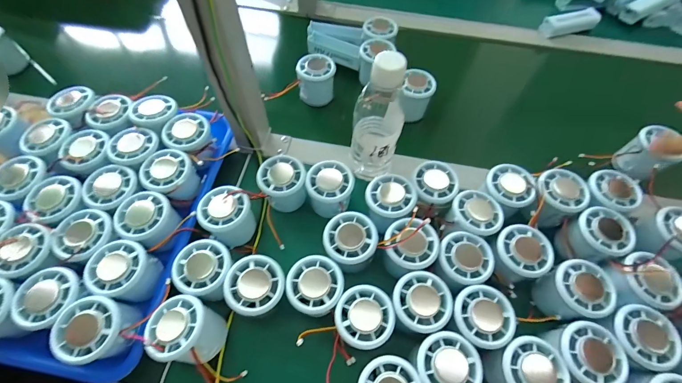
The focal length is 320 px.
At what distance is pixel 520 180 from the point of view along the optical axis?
14.91 inches

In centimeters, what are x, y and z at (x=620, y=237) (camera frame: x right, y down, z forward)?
(30.5, 5.0, 34.5)

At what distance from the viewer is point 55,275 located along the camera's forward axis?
12.33 inches

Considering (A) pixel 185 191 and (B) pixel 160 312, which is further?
(A) pixel 185 191

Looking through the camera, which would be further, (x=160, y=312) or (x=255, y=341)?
(x=255, y=341)

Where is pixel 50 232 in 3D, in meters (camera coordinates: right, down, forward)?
(-0.304, 0.043, 0.332)

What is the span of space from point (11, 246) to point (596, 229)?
613mm

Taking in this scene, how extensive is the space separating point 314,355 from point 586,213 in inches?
13.88

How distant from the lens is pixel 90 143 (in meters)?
0.380

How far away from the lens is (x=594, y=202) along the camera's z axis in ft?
1.222

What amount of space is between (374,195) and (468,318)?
0.519 ft

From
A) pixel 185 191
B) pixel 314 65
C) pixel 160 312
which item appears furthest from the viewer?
pixel 314 65

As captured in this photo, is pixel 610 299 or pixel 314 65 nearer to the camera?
pixel 610 299

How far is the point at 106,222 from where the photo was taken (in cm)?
33.9

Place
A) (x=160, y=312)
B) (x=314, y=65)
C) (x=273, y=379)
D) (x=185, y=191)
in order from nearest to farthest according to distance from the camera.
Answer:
(x=160, y=312) → (x=273, y=379) → (x=185, y=191) → (x=314, y=65)

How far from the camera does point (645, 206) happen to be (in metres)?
0.397

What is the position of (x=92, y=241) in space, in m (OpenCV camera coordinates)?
(-0.257, 0.052, 0.328)

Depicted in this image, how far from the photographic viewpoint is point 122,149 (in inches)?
14.93

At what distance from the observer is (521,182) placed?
1.237 feet

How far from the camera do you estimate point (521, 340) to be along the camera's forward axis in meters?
0.298

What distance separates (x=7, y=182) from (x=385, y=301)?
0.435 metres

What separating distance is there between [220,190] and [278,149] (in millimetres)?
122

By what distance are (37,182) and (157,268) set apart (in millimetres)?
171
